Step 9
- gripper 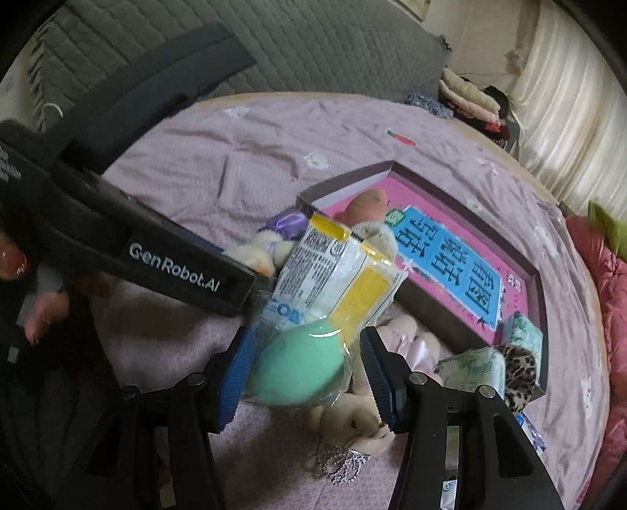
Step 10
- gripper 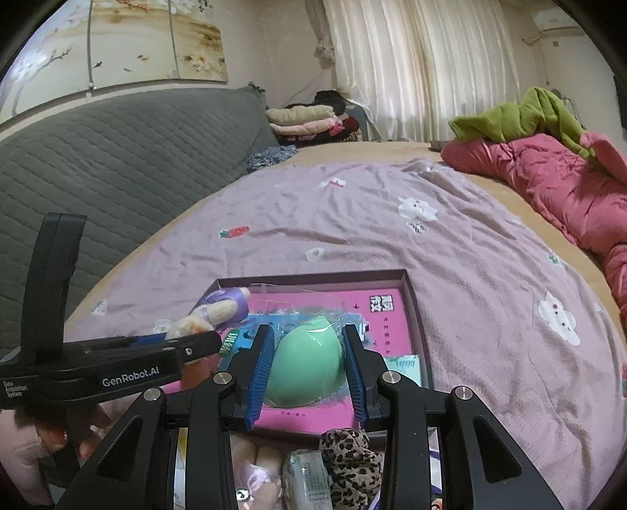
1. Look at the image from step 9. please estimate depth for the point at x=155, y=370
The scene depth at the point at x=155, y=370 is 128 mm.
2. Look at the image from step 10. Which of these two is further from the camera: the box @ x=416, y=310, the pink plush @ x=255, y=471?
When the box @ x=416, y=310 and the pink plush @ x=255, y=471 are compared by camera distance, the farther is the box.
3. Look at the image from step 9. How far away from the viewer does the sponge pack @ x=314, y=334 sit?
The scene depth at the sponge pack @ x=314, y=334 is 116 mm.
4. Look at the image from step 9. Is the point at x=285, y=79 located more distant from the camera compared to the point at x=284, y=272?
yes
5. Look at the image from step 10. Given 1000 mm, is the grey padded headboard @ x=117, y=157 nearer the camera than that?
yes
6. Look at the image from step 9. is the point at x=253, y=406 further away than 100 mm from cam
yes
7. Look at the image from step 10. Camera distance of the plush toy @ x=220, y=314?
Seen from the camera, the plush toy @ x=220, y=314 lies at a depth of 195 mm.
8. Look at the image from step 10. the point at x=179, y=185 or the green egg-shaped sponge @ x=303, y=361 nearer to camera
Of the point at x=179, y=185 and the green egg-shaped sponge @ x=303, y=361, the camera is closer to the green egg-shaped sponge @ x=303, y=361.
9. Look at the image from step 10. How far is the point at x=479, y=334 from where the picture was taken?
The camera is separated from the point at x=479, y=334 by 230 mm.
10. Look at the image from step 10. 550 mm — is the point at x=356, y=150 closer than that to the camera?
no
